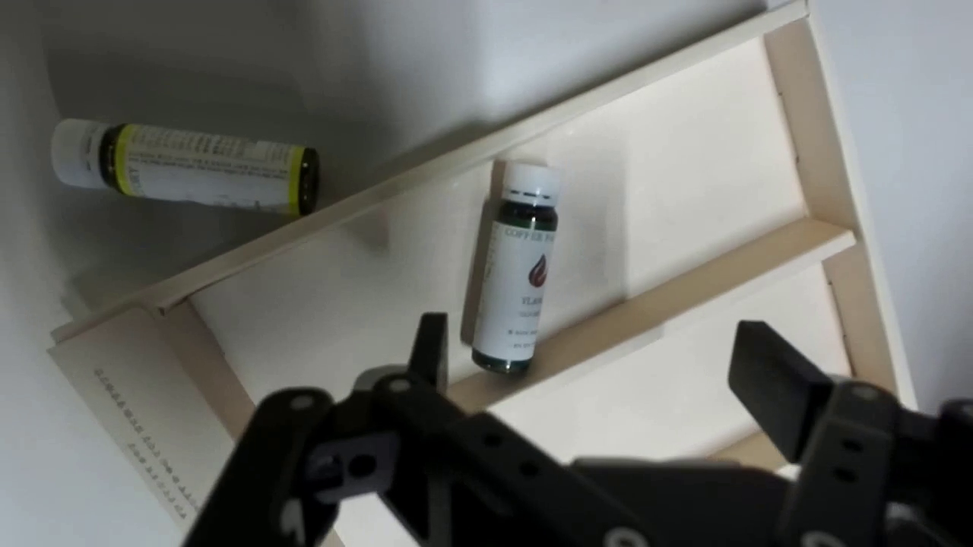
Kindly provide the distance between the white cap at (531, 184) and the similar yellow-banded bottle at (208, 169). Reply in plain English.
The distance from the white cap at (531, 184) to the similar yellow-banded bottle at (208, 169) is 10.8 cm.
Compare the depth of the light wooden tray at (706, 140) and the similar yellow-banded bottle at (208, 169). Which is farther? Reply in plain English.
Measured from the camera, the farther of the light wooden tray at (706, 140) and the similar yellow-banded bottle at (208, 169) is the light wooden tray.
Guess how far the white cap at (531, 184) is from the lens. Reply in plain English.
Relative to the camera, the white cap at (531, 184) sits at a depth of 20.4 cm.
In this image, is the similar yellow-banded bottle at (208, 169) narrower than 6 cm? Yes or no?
yes
